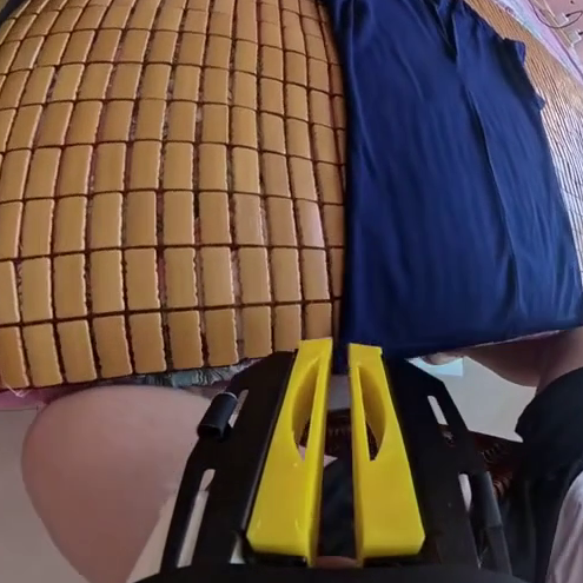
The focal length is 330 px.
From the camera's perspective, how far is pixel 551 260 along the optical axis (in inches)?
15.21

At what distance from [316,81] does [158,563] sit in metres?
0.34

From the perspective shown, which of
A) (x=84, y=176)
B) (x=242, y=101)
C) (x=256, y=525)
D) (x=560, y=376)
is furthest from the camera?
(x=560, y=376)

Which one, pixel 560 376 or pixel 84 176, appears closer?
pixel 84 176

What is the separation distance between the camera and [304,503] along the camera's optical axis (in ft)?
0.20

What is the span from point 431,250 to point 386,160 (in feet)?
0.31

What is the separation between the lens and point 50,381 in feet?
0.58

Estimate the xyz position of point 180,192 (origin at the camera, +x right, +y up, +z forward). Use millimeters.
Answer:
(-75, 67, 218)

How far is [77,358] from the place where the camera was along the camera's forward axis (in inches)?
7.23

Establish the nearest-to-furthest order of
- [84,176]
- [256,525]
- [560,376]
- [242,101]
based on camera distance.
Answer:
[256,525] → [84,176] → [242,101] → [560,376]

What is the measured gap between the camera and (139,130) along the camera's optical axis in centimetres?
21.6

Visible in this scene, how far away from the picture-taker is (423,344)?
279 mm

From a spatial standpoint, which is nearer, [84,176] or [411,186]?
[84,176]

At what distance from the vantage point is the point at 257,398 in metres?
0.09

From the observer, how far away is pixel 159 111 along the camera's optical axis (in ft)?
0.73

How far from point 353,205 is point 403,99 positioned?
0.16 m

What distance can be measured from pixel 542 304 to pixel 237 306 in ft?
1.30

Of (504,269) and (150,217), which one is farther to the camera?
(504,269)

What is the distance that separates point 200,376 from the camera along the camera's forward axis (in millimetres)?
224

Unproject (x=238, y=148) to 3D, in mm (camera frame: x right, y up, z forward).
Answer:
(-41, 106, 240)

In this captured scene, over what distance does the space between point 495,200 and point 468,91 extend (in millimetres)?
174

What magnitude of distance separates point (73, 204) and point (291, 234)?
0.498 feet

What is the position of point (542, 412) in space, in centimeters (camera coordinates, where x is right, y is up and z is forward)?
(37.0, -17.1, 37.7)
